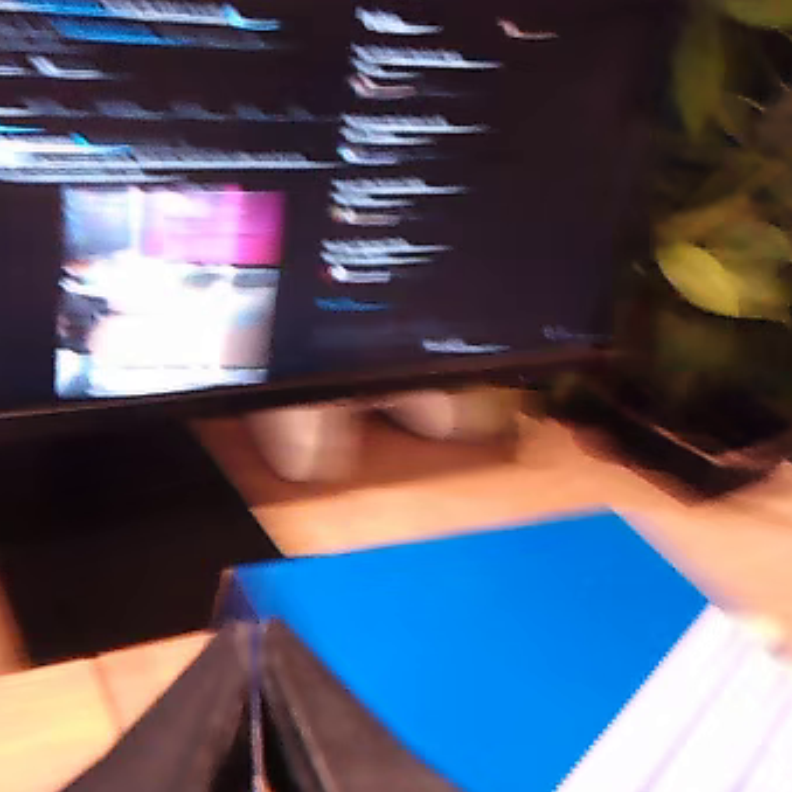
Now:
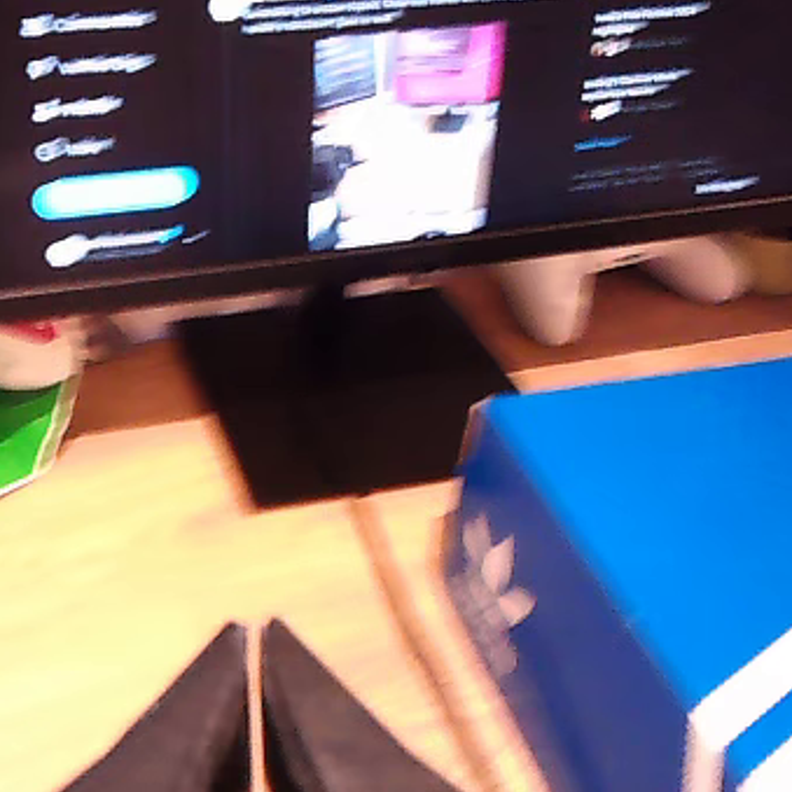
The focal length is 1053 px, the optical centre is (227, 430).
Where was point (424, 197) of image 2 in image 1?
[180, 350]
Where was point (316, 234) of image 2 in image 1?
[65, 381]
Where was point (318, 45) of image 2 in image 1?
[66, 196]
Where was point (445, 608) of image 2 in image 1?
hidden
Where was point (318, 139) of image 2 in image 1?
[72, 288]
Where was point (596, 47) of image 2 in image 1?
[342, 216]
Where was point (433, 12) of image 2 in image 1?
[193, 175]
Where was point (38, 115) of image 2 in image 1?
out of view
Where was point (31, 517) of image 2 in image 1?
out of view
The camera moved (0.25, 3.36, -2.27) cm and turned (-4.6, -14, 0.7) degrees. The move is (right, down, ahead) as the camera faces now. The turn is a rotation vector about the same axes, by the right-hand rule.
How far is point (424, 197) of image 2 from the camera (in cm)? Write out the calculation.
Same point in image 1: (180, 350)
Lens distortion: small
With the camera's turn undone = (180, 350) rotated by (4.6, 14, -0.7) degrees = (440, 260)
Shift in y = 260 - 197 = 63 px
Pixels from centre = 260 - 430 = -170 px
Depth = (focal length × move down - pixels from centre × move ahead) / shift = (1053 × 3.36 - (-170) × (-2.27)) / 63 = (3538.08 - 385.9) / 63 = 3152.18 / 63 = 50.0 cm
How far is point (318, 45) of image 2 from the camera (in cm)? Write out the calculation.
Same point in image 1: (66, 196)
Lens distortion: small
With the camera's turn undone = (66, 196) rotated by (4.6, 14, -0.7) degrees = (321, 108)
Shift in y = 108 - 45 = 63 px
Pixels from centre = 108 - 430 = -322 px
Depth = (focal length × move down - pixels from centre × move ahead) / shift = (1053 × 3.36 - (-322) × (-2.27)) / 63 = (3538.08 - 730.94) / 63 = 2807.14 / 63 = 44.6 cm
